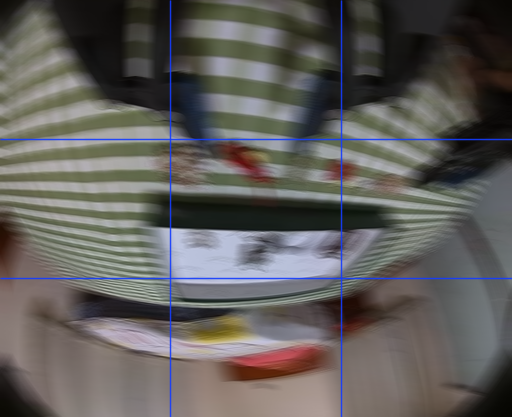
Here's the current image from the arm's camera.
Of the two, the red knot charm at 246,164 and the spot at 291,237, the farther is the spot at 291,237.
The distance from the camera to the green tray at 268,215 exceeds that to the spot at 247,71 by 8.4 cm.
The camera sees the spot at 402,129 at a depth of 16.4 cm.
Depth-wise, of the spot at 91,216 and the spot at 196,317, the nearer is the spot at 91,216.
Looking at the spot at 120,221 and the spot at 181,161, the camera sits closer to the spot at 181,161.
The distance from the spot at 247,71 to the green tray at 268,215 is 13.9 cm.
